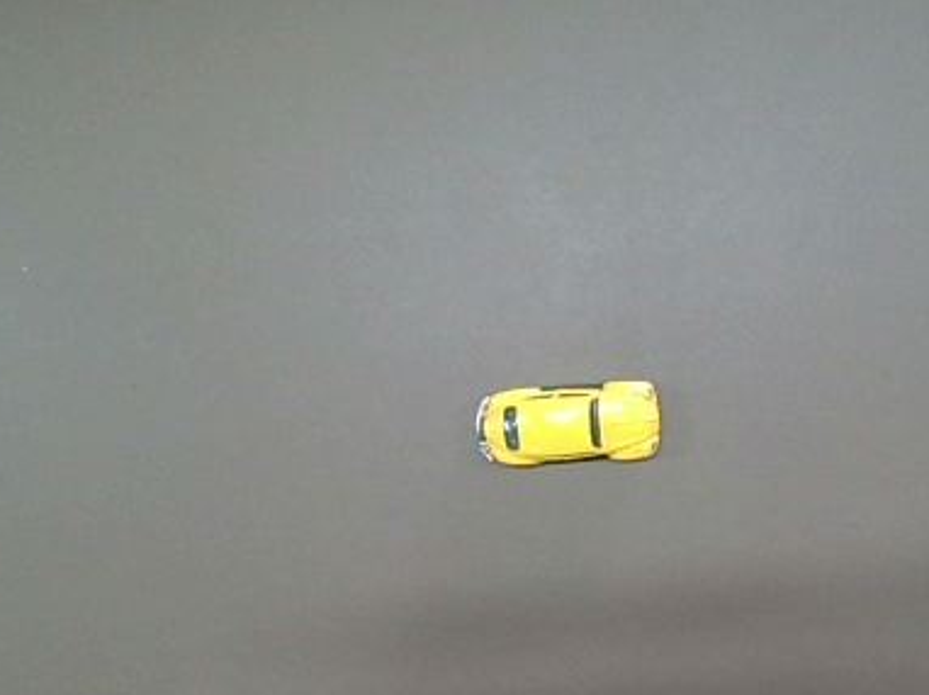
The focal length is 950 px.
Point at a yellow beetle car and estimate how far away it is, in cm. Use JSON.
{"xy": [548, 424], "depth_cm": 54.7}
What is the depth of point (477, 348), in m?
0.582
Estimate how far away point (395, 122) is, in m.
0.569
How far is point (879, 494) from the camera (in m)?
0.582
